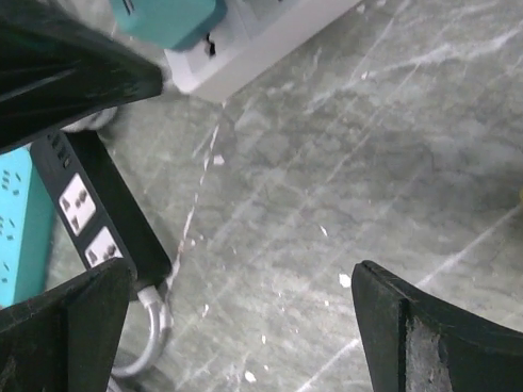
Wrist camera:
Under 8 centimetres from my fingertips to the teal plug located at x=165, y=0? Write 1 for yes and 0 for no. 0
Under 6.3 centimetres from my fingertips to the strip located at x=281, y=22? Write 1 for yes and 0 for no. 0
